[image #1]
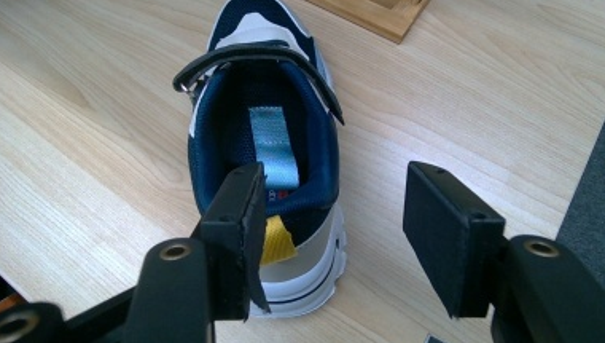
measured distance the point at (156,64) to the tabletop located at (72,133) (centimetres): 8.4
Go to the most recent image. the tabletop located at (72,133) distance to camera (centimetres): 26.7
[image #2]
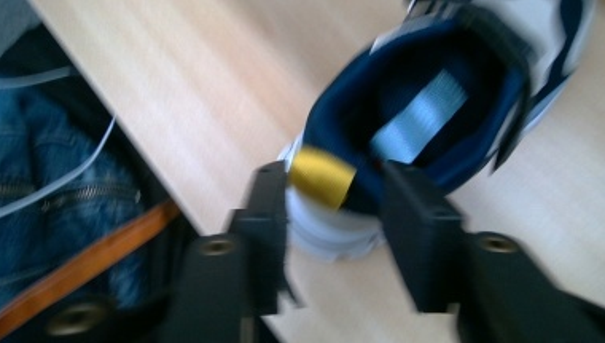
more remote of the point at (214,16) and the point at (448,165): point at (214,16)
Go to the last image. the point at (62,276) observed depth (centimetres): 24.2
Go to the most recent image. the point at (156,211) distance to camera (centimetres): 28.4
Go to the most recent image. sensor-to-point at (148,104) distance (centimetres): 24.4
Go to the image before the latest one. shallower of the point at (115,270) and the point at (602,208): point at (115,270)
